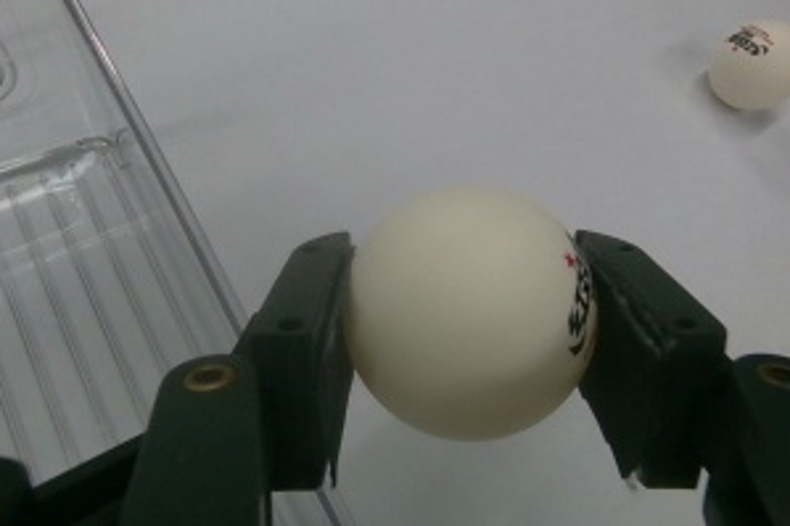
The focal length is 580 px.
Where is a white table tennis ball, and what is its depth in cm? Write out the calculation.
Position in the image: (762, 56)
Edges: (734, 32), (783, 98)
Apparent size = √((783 - 734)² + (98 - 32)²) = 82 px
Actual size ≈ 3.6 cm
Distance from the camera = focal length × actual size / apparent size = 580 × 3.6 / 82 = 25.5 cm
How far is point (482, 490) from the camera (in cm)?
17.6
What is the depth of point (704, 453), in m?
0.072
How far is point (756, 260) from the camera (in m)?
0.236
